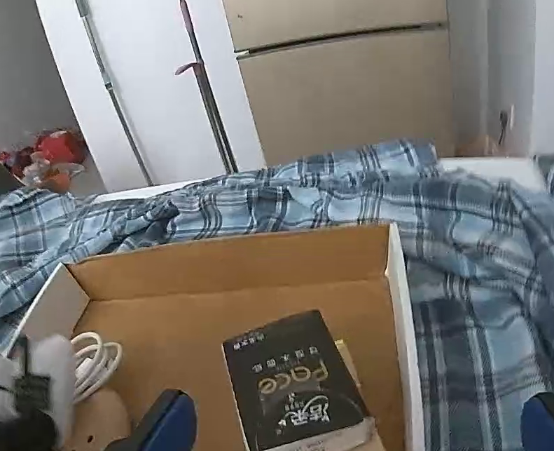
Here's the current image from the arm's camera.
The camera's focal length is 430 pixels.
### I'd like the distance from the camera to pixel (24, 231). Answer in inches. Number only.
16.7

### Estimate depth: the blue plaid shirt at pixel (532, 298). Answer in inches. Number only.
7.6

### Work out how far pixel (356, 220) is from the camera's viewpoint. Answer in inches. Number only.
11.9

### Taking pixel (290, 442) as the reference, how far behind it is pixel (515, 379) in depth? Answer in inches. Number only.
1.2

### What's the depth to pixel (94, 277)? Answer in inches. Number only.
11.7

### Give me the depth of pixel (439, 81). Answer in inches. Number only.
38.3

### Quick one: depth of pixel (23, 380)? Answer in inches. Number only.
5.8

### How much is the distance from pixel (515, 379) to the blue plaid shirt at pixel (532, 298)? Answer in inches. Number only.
1.8

